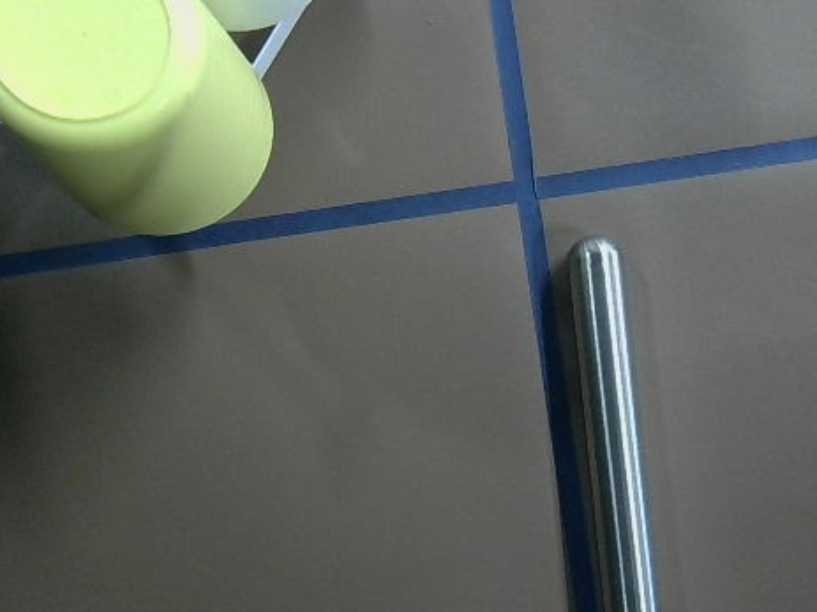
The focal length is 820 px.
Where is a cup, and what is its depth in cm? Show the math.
Position in the image: (99, 57)
Endpoints: (39, 159), (202, 5)
Apparent span = sqrt((202 - 39)^2 + (159 - 5)^2) = 224 px
Physical span: about 5.8 cm
Distance from the camera = focal length * physical span / apparent span = 820 * 5.8 / 224 = 21.2 cm
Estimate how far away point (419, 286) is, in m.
0.359
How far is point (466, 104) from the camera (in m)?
0.357
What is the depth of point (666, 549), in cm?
36.1
